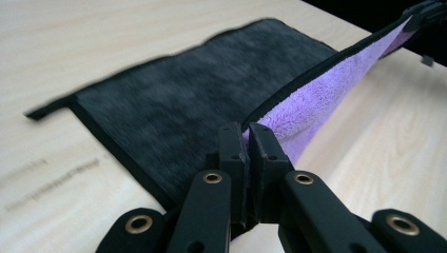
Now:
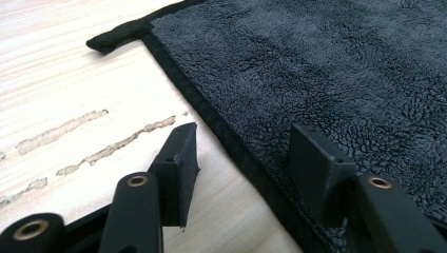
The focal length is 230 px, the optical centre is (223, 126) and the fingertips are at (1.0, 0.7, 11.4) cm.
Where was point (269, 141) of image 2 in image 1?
[162, 170]
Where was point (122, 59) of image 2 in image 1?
[54, 123]
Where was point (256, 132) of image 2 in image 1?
[154, 164]
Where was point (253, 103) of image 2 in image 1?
[151, 146]
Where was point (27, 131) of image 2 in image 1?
out of view
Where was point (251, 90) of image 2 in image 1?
[150, 137]
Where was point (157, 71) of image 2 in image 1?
[83, 129]
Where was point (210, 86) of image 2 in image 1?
[122, 137]
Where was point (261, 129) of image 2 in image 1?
[157, 162]
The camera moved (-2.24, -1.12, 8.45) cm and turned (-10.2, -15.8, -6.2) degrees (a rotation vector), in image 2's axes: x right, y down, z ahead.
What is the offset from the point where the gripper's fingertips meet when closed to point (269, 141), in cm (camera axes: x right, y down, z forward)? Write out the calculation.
Same point in image 1: (162, 170)
Lens distortion: small
Corrected for the turn = (162, 170) rotated by (10.2, 15.8, 6.2) degrees = (225, 124)
Shift in x = 225 - 269 = -44 px
Pixels from centre = 225 - 223 = 2 px
Depth = (focal length * move right - pixels from centre * move ahead) / shift = (230 * (-2.24) - 2 * 8.45) / (-44) = (-515.2 - 16.9) / (-44) = -532.1 / (-44) = 12.1 cm
Right of the camera = (x - centre x) * depth / focal length = (269 - 223) * 12.1 / 230 = 2.4 cm
Down from the camera = (y - centre y) * depth / focal length = (141 - 126) * 12.1 / 230 = 0.8 cm
From the fingertips = (right, down, depth) - fingertips = (2.4, 0.8, 12.1) - (1.0, 0.7, 11.4) = (1.4, 0.1, 0.7) cm
Is that point where the fingertips would close? maybe
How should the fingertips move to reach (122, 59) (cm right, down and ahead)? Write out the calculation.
Same point in image 1: (54, 123)
Lens distortion: small, but the shift is too small to rely on once the turn is undone
Depth by eye ~ 14.7 cm
Right of the camera = (x - centre x) * depth / focal length = (122 - 223) * 14.7 / 230 = -6.5 cm
Down from the camera = (y - centre y) * depth / focal length = (59 - 126) * 14.7 / 230 = -4.3 cm
From the fingertips = (right, down, depth) - fingertips = (-6.5, -4.3, 14.7) - (1.0, 0.7, 11.4) = (-7.5, -5.0, 3.3) cm
Is that point where the fingertips would close? no
